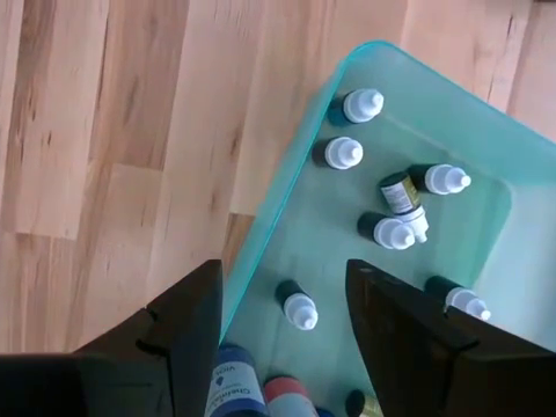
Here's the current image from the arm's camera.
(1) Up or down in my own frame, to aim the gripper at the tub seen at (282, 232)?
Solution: The gripper should go down.
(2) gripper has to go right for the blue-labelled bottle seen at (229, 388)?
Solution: no
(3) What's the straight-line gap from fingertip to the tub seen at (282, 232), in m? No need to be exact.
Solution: It measures 0.14 m.
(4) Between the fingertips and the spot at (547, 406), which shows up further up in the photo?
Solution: The fingertips are further up in the photo.
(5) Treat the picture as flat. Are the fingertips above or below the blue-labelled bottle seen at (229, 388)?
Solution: The fingertips appear above the blue-labelled bottle seen at (229, 388) in the picture.
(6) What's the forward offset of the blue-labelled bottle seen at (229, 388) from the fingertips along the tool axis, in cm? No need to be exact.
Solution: 6 cm in the pointing direction.
